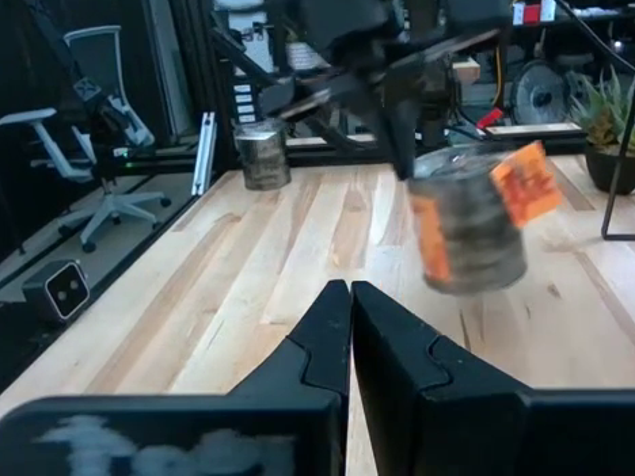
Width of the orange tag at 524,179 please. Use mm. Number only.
38

